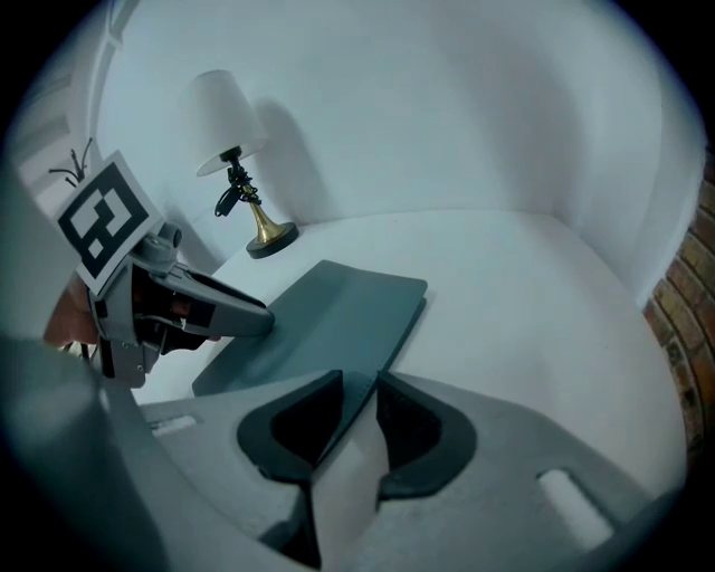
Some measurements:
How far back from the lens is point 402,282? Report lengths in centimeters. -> About 16.1 cm
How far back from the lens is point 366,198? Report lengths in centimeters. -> About 34.3 cm
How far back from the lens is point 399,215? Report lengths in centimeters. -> About 33.6 cm
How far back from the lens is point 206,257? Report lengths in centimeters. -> About 66.6 cm
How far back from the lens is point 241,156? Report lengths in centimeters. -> About 27.2 cm
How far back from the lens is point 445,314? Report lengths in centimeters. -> About 14.7 cm
